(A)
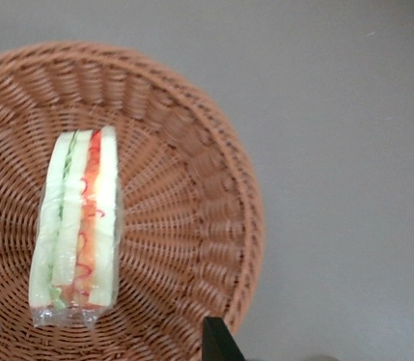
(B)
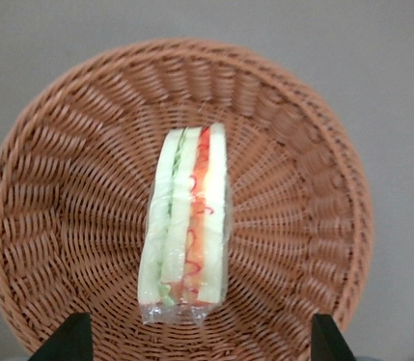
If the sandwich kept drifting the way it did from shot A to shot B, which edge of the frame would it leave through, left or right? right
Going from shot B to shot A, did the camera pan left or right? right
